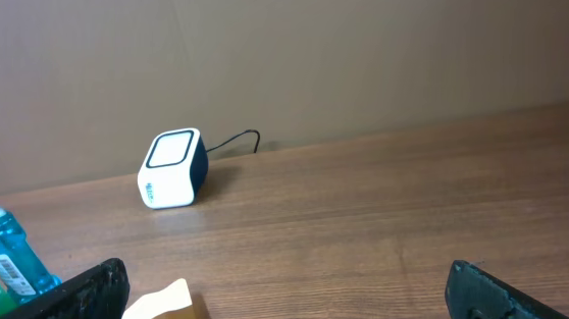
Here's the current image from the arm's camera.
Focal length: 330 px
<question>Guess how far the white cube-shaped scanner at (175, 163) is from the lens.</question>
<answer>515 mm</answer>
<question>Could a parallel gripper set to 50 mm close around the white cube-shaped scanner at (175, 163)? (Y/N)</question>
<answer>N</answer>
